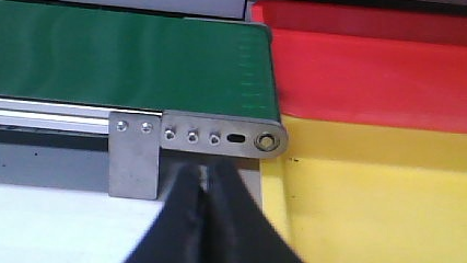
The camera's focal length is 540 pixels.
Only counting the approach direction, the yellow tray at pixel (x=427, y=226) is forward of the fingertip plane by 20.3 centimeters.
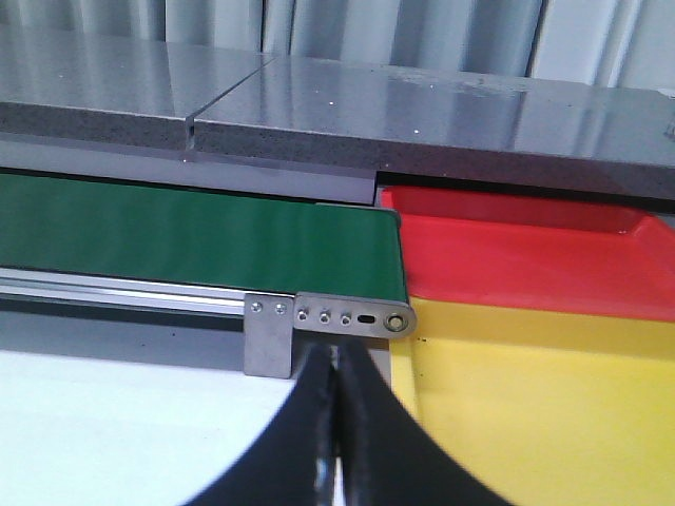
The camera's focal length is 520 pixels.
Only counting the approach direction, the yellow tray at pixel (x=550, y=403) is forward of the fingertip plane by 20.4 centimeters.
